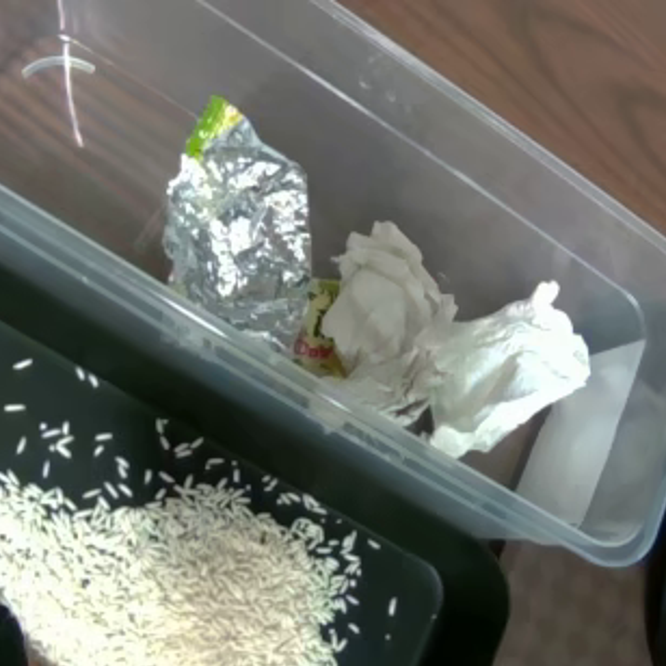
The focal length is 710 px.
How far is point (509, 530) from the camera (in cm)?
26.0
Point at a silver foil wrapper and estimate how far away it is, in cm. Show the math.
Position in the image: (238, 191)
Edge pixels: (165, 230), (308, 230)
Span in the image = 308 − 165 = 143 px
Actual span ≈ 5.9 cm
Depth = focal length × actual span ÷ span in the image = 710 × 5.9 ÷ 143 = 29.3 cm
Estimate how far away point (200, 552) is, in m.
0.282
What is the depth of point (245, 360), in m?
0.215
